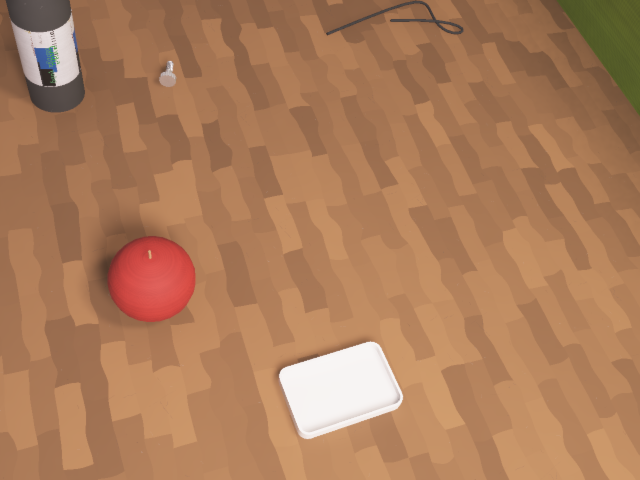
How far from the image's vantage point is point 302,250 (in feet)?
2.602

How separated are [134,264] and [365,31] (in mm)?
490

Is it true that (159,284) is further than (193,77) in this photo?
No

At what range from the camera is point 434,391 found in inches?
28.49

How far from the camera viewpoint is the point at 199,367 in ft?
2.316

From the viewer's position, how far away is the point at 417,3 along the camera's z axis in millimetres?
1042

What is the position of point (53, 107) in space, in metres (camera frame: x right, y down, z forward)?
(-0.295, -0.147, 0.845)

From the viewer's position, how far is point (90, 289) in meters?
0.736

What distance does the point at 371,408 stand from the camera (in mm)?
702

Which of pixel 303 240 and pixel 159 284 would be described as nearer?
pixel 159 284

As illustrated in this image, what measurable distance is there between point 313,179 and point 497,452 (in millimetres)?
346

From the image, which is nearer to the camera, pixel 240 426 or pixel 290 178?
pixel 240 426

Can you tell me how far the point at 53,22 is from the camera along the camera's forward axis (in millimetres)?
756

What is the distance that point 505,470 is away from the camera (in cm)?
68.9

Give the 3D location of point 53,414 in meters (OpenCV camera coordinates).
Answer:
(-0.232, 0.152, 0.664)

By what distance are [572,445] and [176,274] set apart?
1.308 feet

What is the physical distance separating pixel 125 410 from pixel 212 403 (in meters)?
0.076

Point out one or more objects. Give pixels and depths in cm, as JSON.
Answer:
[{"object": "tray", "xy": [339, 389], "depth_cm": 70.9}]
